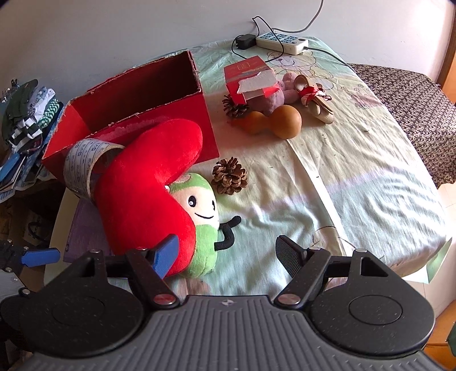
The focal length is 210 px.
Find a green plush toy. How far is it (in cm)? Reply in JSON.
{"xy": [192, 191], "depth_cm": 23.4}
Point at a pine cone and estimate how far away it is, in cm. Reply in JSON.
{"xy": [230, 177], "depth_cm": 28.4}
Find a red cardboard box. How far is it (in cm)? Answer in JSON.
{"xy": [249, 79], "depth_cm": 28.6}
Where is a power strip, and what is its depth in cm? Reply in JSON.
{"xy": [293, 45], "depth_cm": 48.6}
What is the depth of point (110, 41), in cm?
53.0
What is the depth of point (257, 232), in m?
0.262
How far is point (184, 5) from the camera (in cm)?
48.5
